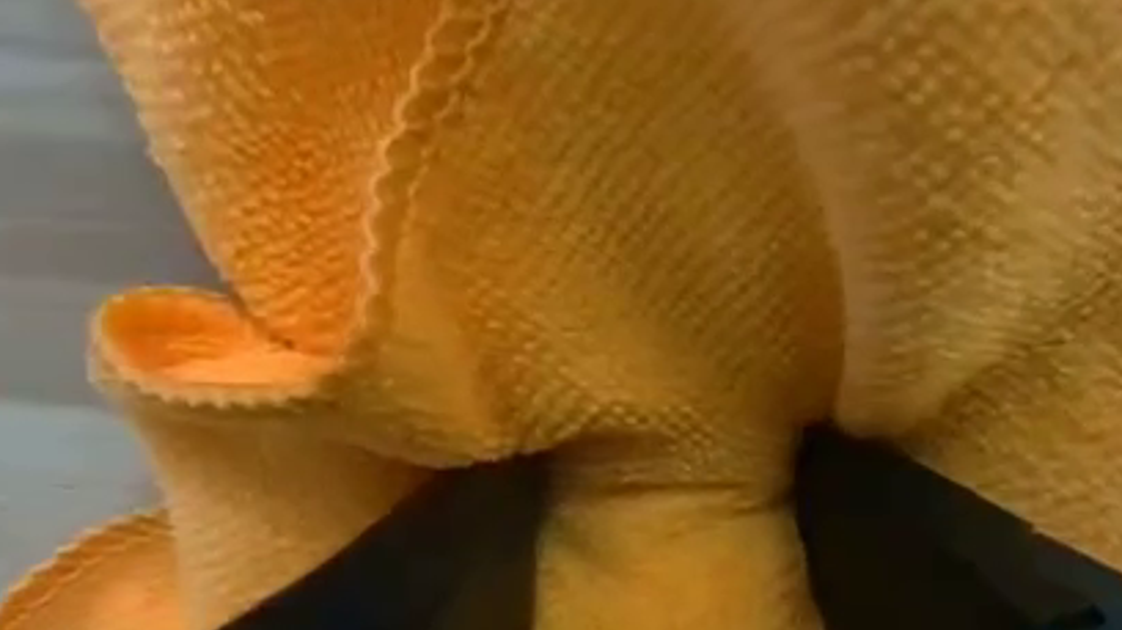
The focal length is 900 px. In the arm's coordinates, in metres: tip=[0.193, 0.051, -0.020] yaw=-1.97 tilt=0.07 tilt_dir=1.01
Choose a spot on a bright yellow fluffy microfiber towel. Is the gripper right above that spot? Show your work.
Bright yellow fluffy microfiber towel: at (710, 127)
Where the gripper would land: (682, 460)
Error right in the picture ~ 0.001 m
Error up in the picture ~ 0.043 m
Picture right, in the arm's axes = (cos(yaw), sin(yaw)) = (cos(-1.97), sin(-1.97)) = (-0.389, -0.921)
Picture up, in the arm's axes = (-sin(yaw), cos(yaw)) = (0.921, -0.389)
Move = error right * picture right + error up * picture up = 0.001 * (-0.389, -0.921) + 0.043 * (0.921, -0.389) = (0.039, -0.018) m
New position = tip + move = (0.193, 0.051) + (0.039, -0.018) = (0.232, 0.033) m
Distance to move = sqrt(0.039**2 + (-0.018)**2) = 0.043 m
Lined up (within 0.02 m)? 0.043 >= 0.02, so no
